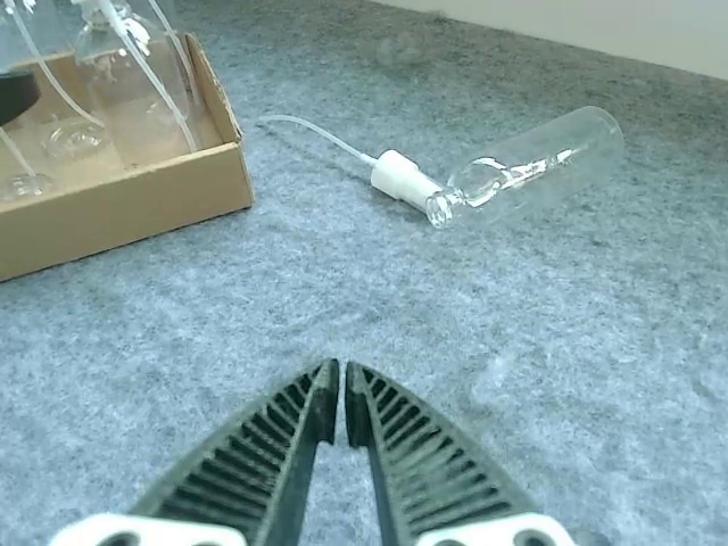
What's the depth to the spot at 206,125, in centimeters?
33.5 cm from the camera.

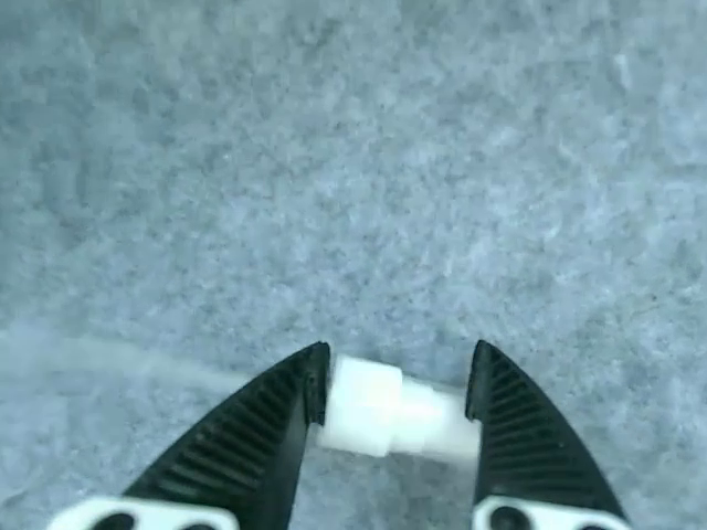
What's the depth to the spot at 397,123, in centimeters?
11.8 cm from the camera.

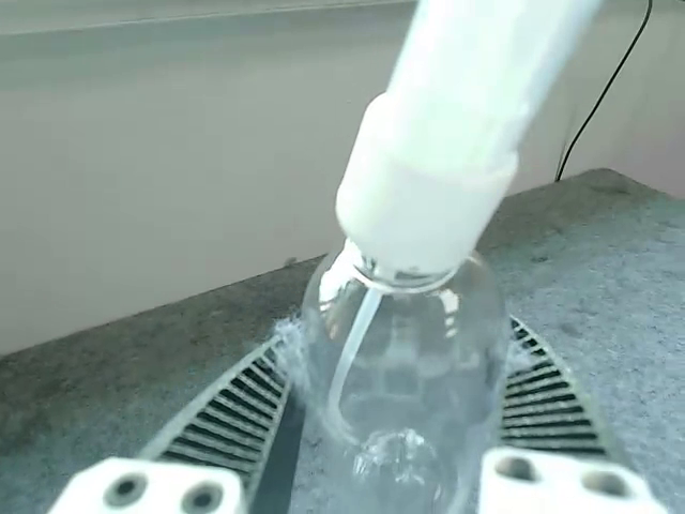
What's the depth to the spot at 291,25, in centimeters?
40.5 cm from the camera.

